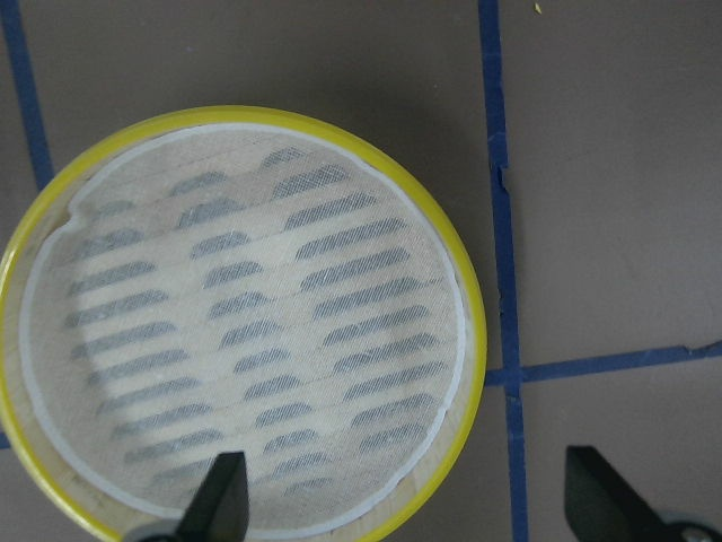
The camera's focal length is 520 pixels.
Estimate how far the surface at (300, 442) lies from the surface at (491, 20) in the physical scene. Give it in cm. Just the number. 24.0
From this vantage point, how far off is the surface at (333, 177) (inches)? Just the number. 9.8
